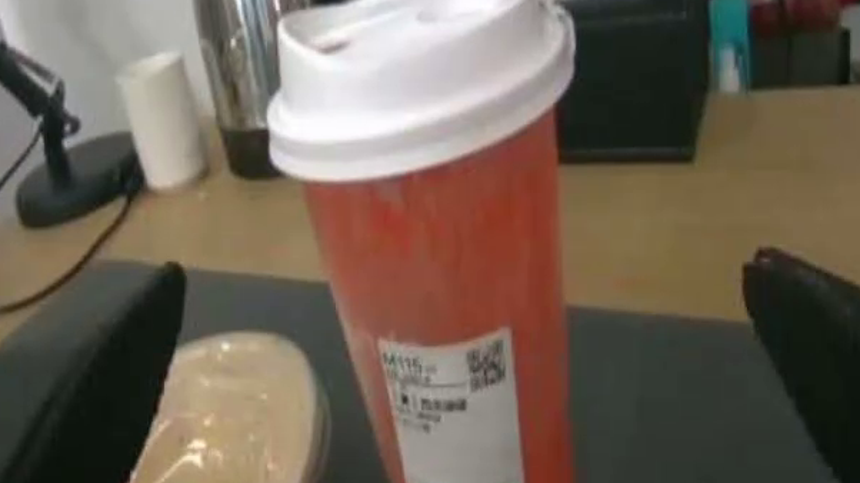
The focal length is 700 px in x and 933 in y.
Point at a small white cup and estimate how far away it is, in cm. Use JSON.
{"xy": [155, 85], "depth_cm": 68.5}
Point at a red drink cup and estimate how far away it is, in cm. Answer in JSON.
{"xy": [420, 87], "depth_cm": 17.0}
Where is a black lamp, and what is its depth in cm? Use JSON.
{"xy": [92, 173], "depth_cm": 74.9}
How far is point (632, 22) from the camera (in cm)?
50.5
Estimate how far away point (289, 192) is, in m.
0.659
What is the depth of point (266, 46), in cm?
65.5
